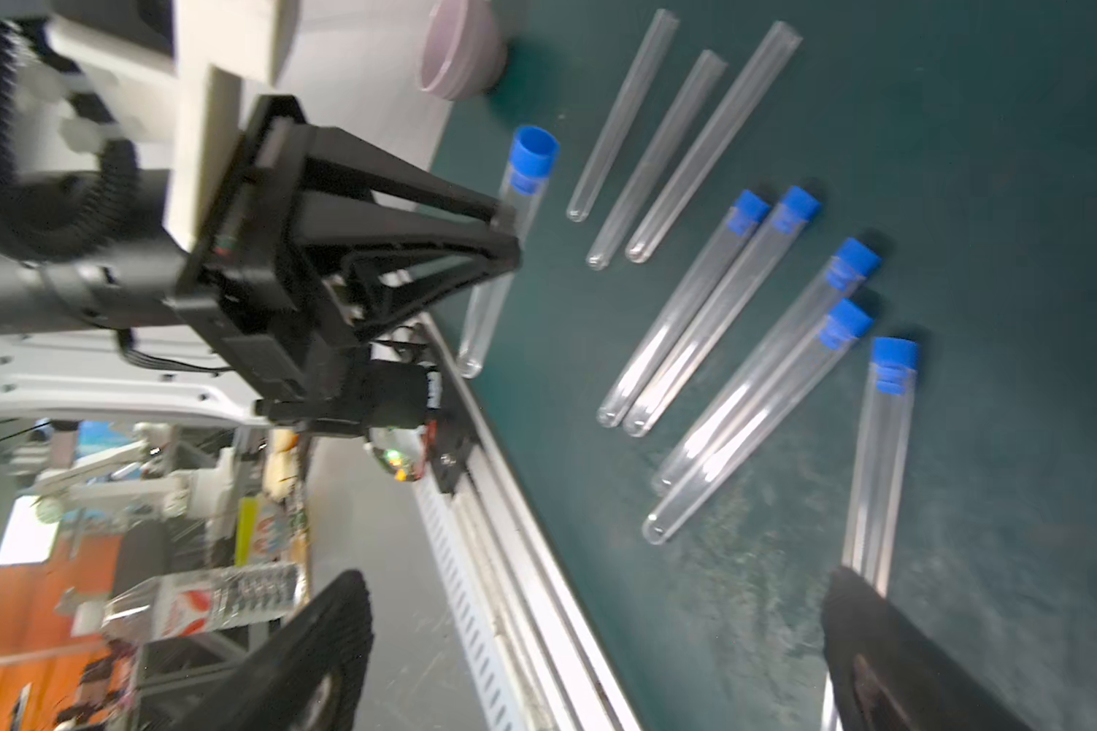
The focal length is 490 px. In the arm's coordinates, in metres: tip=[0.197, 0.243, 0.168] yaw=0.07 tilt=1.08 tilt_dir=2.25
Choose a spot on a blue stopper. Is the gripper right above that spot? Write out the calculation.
Blue stopper: pixel (847, 323)
Going straight down, the gripper lands at: (877, 558)
Error right in the picture ≈ 0.006 m, ignoring height (the point only appears left of the landing spot because of the viewpoint)
Error up in the picture ≈ 0.089 m
Picture right, in the arm's axes = (cos(yaw), sin(yaw)) = (cos(0.07), sin(0.07)) = (0.998, 0.070)
Picture up, in the arm's axes = (-sin(yaw), cos(yaw)) = (-0.070, 0.998)
Move = error right · picture right + error up · picture up = 0.006 · (0.998, 0.070) + 0.089 · (-0.070, 0.998) = (0.000, 0.089) m
New position = tip + move = (0.197, 0.243) + (0.000, 0.089) = (0.197, 0.332) m
Distance to move = √(0.000² + 0.089²) = 0.089 m
Lined up (within 0.02 m)? 0.089 ≥ 0.02, so no
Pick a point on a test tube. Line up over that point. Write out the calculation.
Test tube: pixel (769, 59)
Going straight down, the gripper lands at: (877, 558)
Error right in the picture ≈ -0.011 m
Error up in the picture ≈ 0.243 m
Picture right, in the arm's axes = (cos(yaw), sin(yaw)) = (cos(0.07), sin(0.07)) = (0.998, 0.070)
Picture up, in the arm's axes = (-sin(yaw), cos(yaw)) = (-0.070, 0.998)
Move = error right · picture right + error up · picture up = -0.011 · (0.998, 0.070) + 0.243 · (-0.070, 0.998) = (-0.028, 0.242) m
New position = tip + move = (0.197, 0.243) + (-0.028, 0.242) = (0.169, 0.485) m
Distance to move = √((-0.028)² + 0.242²) = 0.244 m
Lined up before the move (within 0.02 m)? 0.244 ≥ 0.02, so no
